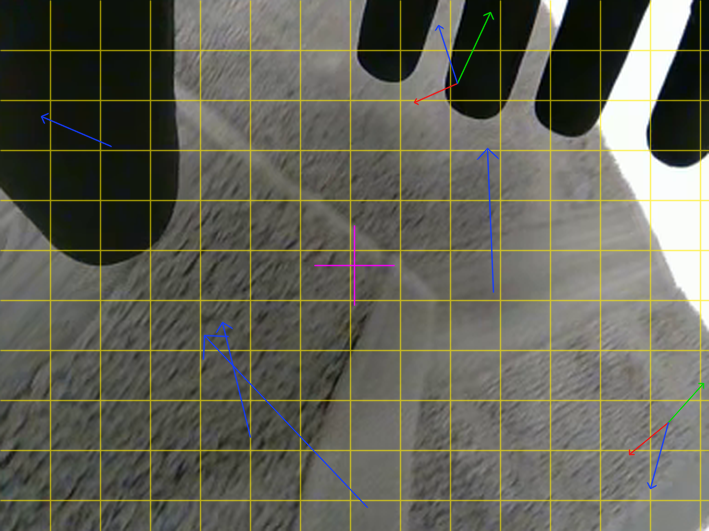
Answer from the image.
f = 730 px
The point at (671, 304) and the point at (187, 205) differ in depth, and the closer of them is the point at (187, 205).
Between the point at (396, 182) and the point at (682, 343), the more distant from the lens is the point at (682, 343).
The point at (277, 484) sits 152 millimeters from the camera.
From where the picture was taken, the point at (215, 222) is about 169 millimeters away.
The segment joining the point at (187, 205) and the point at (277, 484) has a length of 64 millimeters.
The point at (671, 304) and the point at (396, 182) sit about 127 millimeters from each other.
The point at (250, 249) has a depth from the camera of 172 millimeters.
